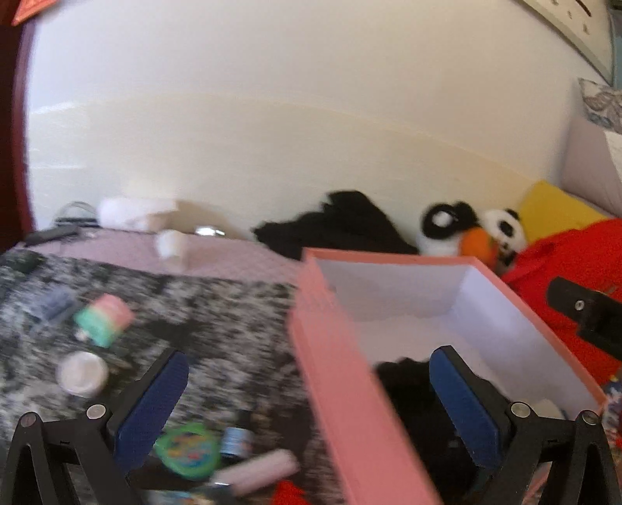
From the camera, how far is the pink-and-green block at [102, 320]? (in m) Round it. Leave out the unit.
0.31
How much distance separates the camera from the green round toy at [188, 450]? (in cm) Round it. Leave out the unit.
20
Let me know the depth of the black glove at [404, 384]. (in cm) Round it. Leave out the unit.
28
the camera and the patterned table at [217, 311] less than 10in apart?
Nope
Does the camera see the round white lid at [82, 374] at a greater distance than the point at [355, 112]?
Nope
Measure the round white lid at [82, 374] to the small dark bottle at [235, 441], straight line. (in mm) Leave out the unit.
193
